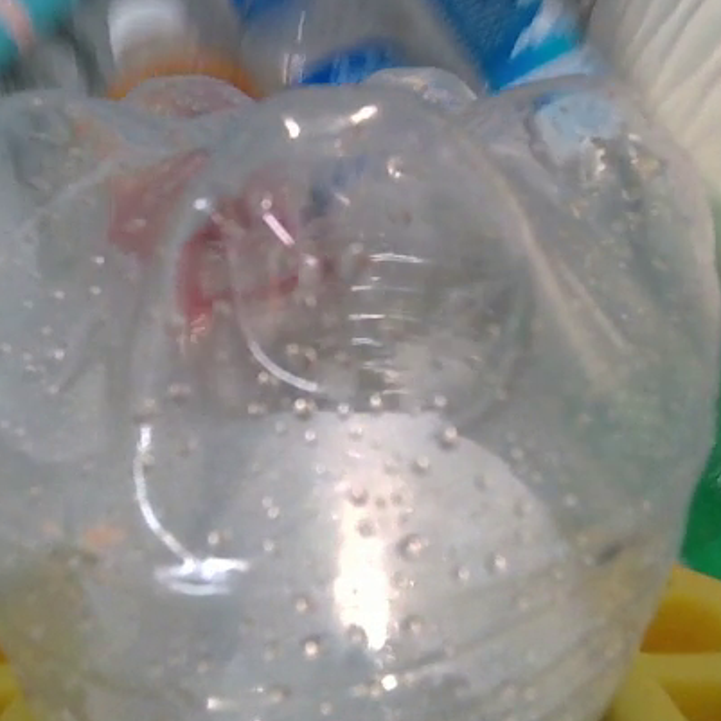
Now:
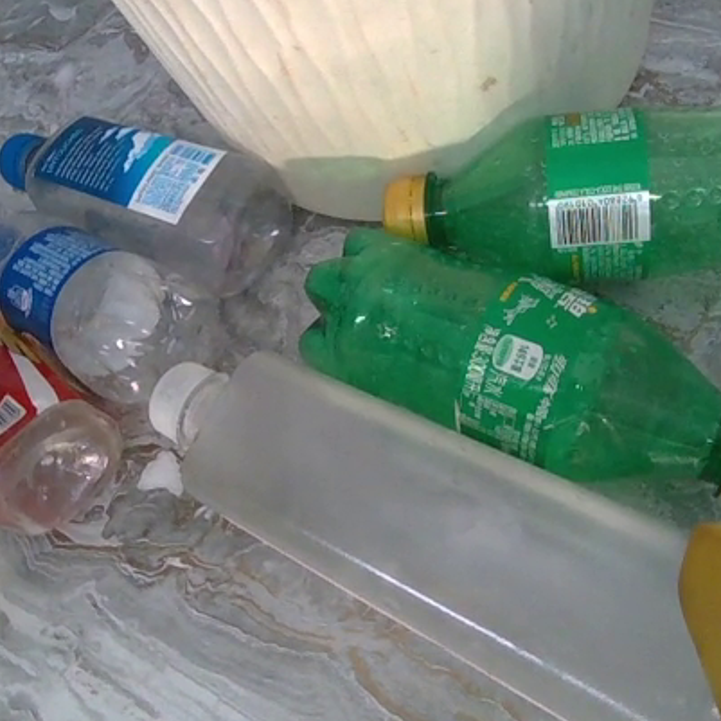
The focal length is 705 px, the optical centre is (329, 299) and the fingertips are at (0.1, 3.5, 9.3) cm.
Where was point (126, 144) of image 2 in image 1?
[523, 17]
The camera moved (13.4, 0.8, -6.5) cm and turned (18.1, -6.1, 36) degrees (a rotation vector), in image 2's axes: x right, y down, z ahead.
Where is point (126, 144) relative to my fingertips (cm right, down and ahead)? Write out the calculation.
Match in image 1: (523, 17)
Lens distortion: small
Without the rotation = (523, 17) rotated by (-18.1, 6.1, -36) degrees = (454, 161)
Disparity in x = 454 - 126 = 328 px
Pixels from centre = 454 - 329 = 125 px
Depth = (focal length × move right - pixels from centre × move ahead) / disparity = (705 × 13.4 - 125 × (-6.5)) / 328 = (9447 - (-812.5)) / 328 = 10259.5 / 328 = 31.3 cm
Right of the camera = (x - centre x) × depth / focal length = (126 - 329) × 31.3 / 705 = -9.0 cm
Down from the camera = (y - centre y) × depth / focal length = (144 - 299) × 31.3 / 705 = -6.9 cm
Offset = (right, down, depth) - fingertips = (-9.0, -6.9, 31.3) - (0.1, 3.5, 9.3) = (-9.1, -10.4, 22.0) cm
Would the fingertips close on that exact spot? no
